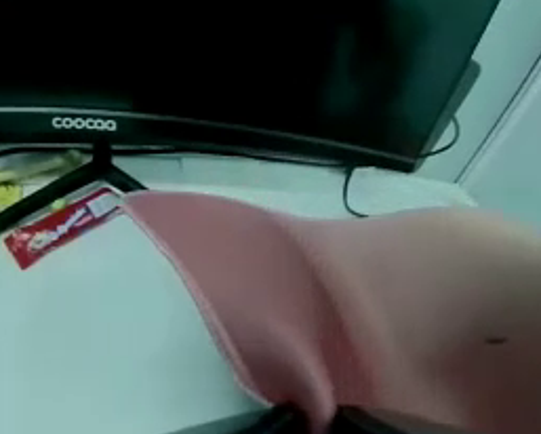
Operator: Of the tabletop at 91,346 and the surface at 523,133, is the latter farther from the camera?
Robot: yes
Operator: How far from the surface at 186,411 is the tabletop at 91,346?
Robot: 82 mm
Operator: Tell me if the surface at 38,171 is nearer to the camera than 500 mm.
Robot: yes
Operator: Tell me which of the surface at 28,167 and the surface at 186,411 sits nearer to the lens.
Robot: the surface at 186,411
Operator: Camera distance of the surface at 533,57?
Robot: 517 mm
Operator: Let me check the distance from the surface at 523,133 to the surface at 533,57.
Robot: 167 mm
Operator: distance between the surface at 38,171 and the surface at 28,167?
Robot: 13 mm
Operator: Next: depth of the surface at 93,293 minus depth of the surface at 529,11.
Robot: -206 mm
